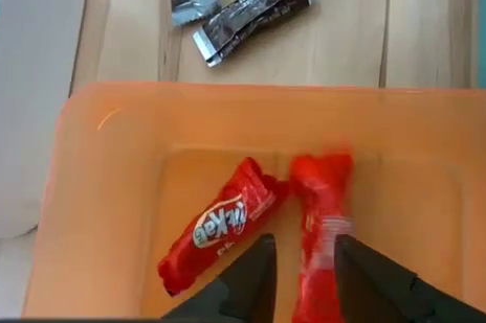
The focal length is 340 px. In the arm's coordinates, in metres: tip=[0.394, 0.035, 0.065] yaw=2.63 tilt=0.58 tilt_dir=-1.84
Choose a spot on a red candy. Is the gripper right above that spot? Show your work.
Red candy: at (252, 194)
Where the gripper would land: (313, 251)
Error right in the picture ≈ -0.026 m
Error up in the picture ≈ 0.026 m
Picture right, in the arm's axes = (cos(yaw), sin(yaw)) = (cos(2.63), sin(2.63)) = (-0.872, 0.490)
Picture up, in the arm's axes = (-sin(yaw), cos(yaw)) = (-0.490, -0.872)
Move = error right × picture right + error up × picture up = -0.026 × (-0.872, 0.490) + 0.026 × (-0.490, -0.872) = (0.010, -0.035) m
Goal = tip + move = (0.394, 0.035) + (0.010, -0.035) = (0.404, 0.000) m
Distance to move = √(0.010² + (-0.035)²) = 0.036 m
Lined up (within 0.02 m)? 0.036 ≥ 0.02, so no
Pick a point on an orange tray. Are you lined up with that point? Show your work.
Orange tray: at (464, 197)
Where the gripper would land: (313, 251)
Error right in the picture ≈ 0.073 m
Error up in the picture ≈ 0.027 m
Picture right, in the arm's axes = (cos(yaw), sin(yaw)) = (cos(2.63), sin(2.63)) = (-0.872, 0.490)
Picture up, in the arm's axes = (-sin(yaw), cos(yaw)) = (-0.490, -0.872)
Move = error right × picture right + error up × picture up = 0.073 × (-0.872, 0.490) + 0.027 × (-0.490, -0.872) = (-0.077, 0.012) m
Goal = tip + move = (0.394, 0.035) + (-0.077, 0.012) = (0.317, 0.047) m
Distance to move = √((-0.077)² + 0.012²) = 0.078 m
Lined up (within 0.02 m)? 0.078 ≥ 0.02, so no
